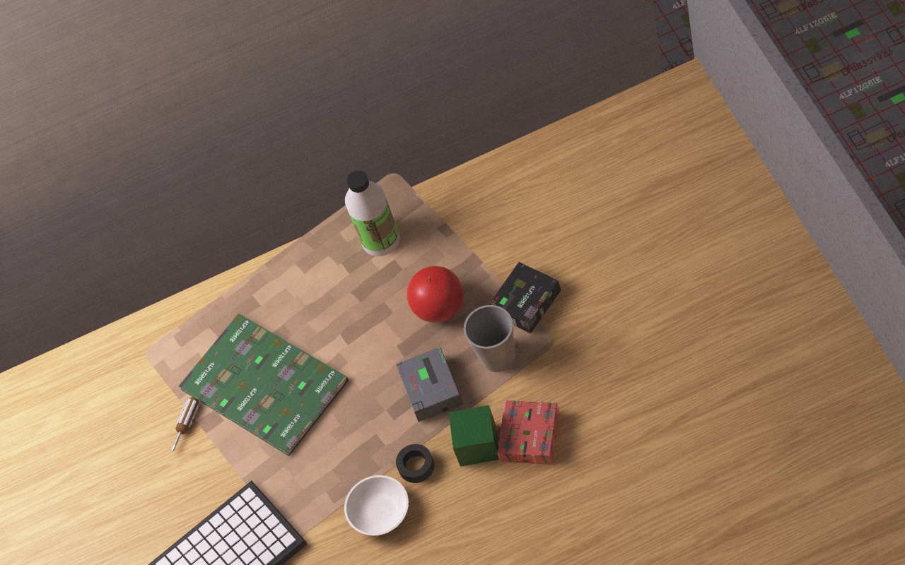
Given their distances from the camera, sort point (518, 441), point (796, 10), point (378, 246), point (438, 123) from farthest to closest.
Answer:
point (796, 10) → point (438, 123) → point (378, 246) → point (518, 441)

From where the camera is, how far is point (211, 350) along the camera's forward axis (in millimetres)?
3067

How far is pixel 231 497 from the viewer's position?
2.932m

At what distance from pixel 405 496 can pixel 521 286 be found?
361mm

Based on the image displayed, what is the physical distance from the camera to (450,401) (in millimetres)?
2939

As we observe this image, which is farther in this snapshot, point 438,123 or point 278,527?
point 438,123

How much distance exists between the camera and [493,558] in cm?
283.0

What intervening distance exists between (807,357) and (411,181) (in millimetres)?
906

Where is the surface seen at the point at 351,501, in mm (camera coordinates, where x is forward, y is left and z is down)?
(2893, 141, 306)

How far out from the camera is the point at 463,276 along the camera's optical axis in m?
3.068

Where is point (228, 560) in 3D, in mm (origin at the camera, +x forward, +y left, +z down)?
(2879, 312, 386)

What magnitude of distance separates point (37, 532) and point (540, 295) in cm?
79.9

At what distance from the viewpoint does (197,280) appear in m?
3.531

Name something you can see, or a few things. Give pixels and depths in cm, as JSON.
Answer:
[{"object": "book", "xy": [264, 383], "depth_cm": 302.2}, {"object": "bottle", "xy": [371, 215], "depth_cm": 301.8}]

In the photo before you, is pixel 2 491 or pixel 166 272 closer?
pixel 2 491

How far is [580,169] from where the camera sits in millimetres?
3129

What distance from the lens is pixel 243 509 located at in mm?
2916

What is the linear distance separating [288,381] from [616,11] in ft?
2.859
